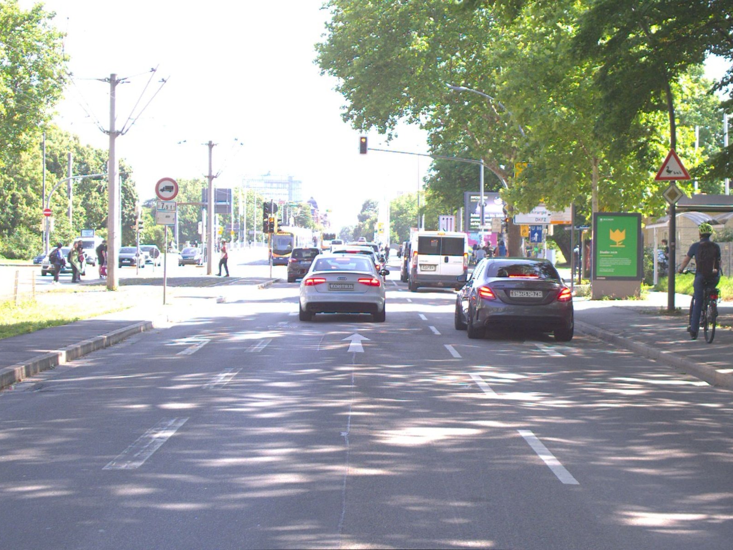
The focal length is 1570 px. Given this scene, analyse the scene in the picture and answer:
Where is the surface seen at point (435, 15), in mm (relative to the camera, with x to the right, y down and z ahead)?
(2894, -10727, 65416)

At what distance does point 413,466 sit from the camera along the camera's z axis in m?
11.2

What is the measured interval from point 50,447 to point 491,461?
11.2 ft

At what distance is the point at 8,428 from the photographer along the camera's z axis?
13.5 meters

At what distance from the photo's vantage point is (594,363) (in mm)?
22004

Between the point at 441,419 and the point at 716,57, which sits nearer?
the point at 441,419

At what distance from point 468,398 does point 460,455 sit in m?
4.50

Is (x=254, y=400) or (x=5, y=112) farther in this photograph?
(x=5, y=112)

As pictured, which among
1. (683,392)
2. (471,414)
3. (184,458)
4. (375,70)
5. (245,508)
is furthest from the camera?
(375,70)

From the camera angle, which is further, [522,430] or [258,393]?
[258,393]

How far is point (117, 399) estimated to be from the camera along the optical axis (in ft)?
53.1

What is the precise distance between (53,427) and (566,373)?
28.0ft

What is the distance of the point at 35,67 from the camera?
75.7m

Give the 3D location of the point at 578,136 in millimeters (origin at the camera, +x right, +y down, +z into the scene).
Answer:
(6444, -4161, 47581)

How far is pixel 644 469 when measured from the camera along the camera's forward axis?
11.5 metres

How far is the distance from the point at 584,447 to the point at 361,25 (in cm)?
6158

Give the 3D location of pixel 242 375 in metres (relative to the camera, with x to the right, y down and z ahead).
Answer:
(-1.52, 1.22, 19.26)

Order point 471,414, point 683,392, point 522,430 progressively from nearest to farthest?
point 522,430 → point 471,414 → point 683,392

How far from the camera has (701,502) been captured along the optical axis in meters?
10.1

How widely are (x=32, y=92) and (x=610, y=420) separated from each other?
66.4m

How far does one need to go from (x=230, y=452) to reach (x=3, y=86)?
65.0 metres

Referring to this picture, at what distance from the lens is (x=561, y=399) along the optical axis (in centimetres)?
1678

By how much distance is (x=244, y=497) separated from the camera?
9774 millimetres
